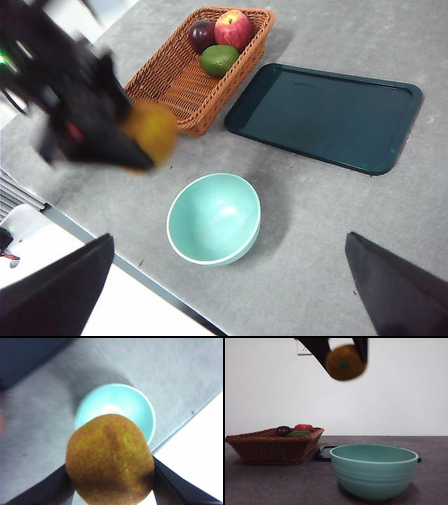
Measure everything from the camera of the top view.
What's the distance from my viewpoint to the blurred golden fruit at [148, 133]? (in centimetres) Leave out the unit.
27

The dark rectangular plate at [326, 115] — how long is it? (in centimetres) Leave out the unit.
27

How broad is the blurred golden fruit at [148, 133]? (in centimetres) Leave out the unit.
5

The dark rectangular plate at [326, 115] and the grey desk at [316, 230]: which of them is farther from the lens?
dark rectangular plate

